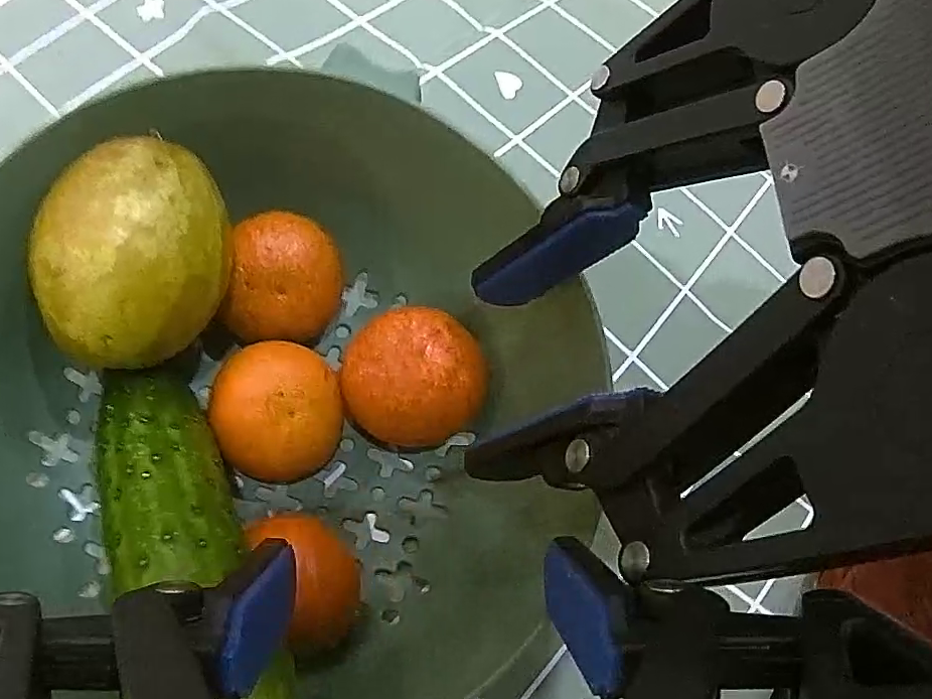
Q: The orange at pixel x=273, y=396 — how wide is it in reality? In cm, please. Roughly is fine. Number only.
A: 4
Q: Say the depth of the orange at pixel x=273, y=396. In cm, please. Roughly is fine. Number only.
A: 23
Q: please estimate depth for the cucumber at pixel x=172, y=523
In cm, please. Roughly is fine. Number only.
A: 17
